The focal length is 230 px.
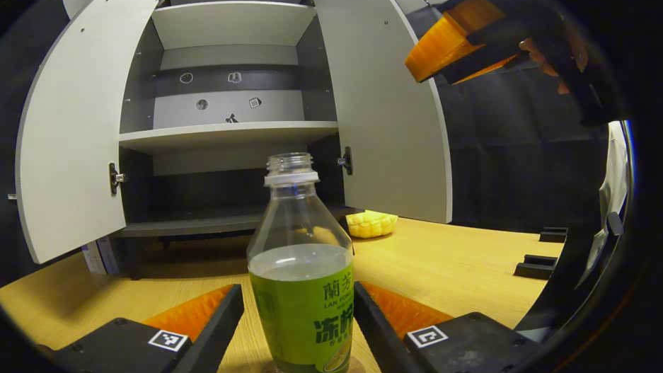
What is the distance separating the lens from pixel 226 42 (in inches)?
22.84

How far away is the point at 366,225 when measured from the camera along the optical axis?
58.3 centimetres

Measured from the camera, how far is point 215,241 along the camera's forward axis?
62.7 centimetres

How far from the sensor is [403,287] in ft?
1.140

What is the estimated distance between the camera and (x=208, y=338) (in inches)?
2.69

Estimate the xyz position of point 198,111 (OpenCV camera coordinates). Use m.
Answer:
(-0.406, -0.268, 0.579)

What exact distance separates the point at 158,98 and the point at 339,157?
611 millimetres

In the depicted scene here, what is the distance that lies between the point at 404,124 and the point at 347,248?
0.822ft

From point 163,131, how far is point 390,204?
0.428m

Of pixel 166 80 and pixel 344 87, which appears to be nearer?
pixel 344 87

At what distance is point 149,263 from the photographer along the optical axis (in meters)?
0.413

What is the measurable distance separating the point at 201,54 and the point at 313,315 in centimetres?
86.5

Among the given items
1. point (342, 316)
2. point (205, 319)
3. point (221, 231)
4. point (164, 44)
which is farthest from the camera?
point (164, 44)

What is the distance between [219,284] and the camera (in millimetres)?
380

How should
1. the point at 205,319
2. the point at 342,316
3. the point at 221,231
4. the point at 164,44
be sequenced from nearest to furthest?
the point at 205,319, the point at 342,316, the point at 221,231, the point at 164,44

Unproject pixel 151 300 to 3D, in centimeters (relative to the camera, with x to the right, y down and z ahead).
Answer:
(-31.7, 24.9, 26.6)

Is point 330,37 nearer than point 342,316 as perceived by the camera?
No

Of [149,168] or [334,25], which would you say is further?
[149,168]

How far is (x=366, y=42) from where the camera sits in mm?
328

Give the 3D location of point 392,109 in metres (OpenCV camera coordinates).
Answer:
(0.097, -0.132, 0.321)

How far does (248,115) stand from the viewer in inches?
25.55

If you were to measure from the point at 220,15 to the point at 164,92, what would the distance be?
13.33 inches

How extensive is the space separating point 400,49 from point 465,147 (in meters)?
0.824
